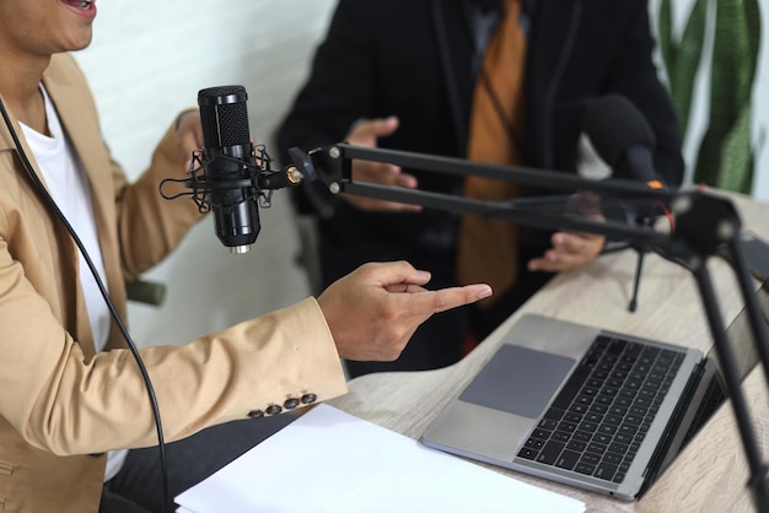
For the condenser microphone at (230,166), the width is 0.05 m.
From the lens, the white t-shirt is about 1.60 m away.
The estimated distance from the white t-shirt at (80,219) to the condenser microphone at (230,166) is 0.34 m.
